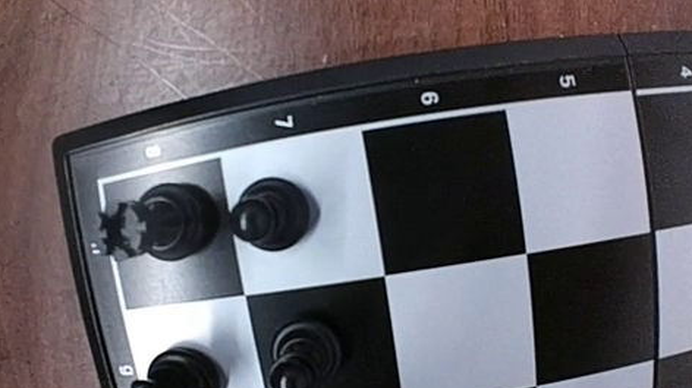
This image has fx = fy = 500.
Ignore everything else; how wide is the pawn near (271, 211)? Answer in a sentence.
Edge to edge, the pawn near (271, 211) spans 0.6 inches.
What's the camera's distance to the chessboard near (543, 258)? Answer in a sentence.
The chessboard near (543, 258) lies at roughly 4.0 inches from the camera.
